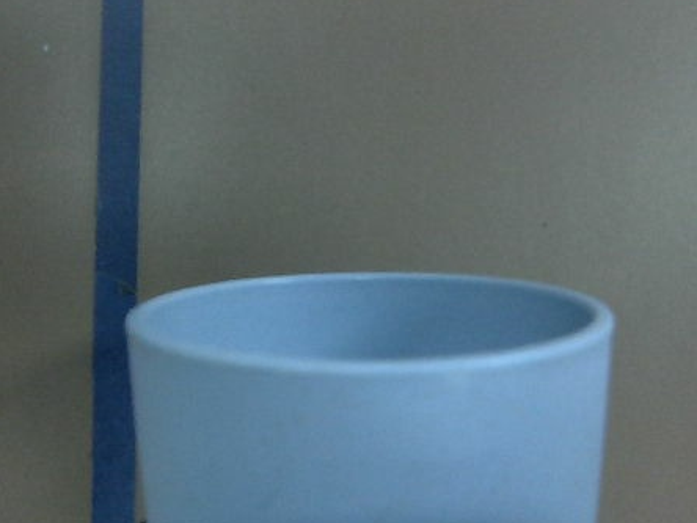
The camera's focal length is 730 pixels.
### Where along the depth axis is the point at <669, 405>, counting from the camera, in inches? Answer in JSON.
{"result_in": 7.6}

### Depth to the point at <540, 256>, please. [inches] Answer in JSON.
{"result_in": 7.6}

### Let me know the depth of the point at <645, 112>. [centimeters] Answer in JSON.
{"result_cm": 20.2}

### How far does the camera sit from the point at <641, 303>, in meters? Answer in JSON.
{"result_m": 0.196}

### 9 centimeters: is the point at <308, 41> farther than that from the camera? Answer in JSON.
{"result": true}

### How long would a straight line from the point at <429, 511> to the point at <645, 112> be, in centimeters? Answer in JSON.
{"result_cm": 14.4}

